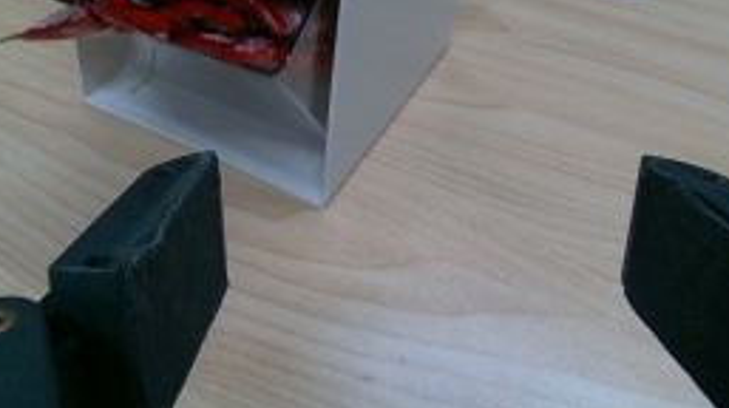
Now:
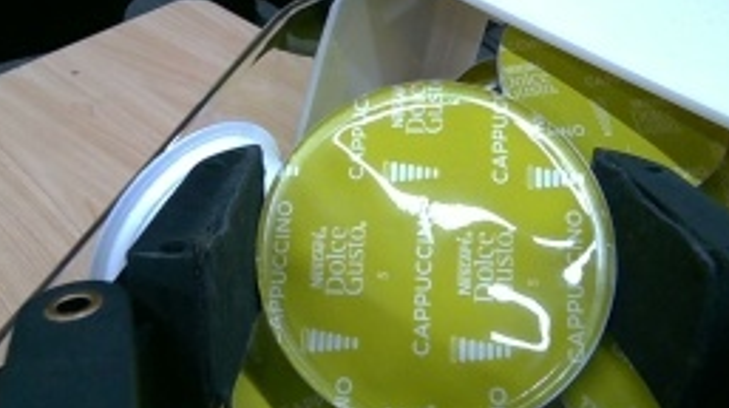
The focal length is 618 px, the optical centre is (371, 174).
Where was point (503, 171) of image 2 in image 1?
out of view
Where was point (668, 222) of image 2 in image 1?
on the gripper
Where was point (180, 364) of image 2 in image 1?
on the gripper
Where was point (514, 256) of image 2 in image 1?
out of view
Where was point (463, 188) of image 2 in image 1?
out of view
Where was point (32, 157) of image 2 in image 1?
out of view
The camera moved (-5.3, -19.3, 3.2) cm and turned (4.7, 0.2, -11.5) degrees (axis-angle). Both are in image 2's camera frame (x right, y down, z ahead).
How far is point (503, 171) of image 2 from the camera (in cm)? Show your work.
Match in image 1: out of view, so can't triangulate
Depth ≈ 8.3 cm
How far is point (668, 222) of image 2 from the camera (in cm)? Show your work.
Match in image 1: it moves with the camera, so can't triangulate
Depth ≈ 8.0 cm
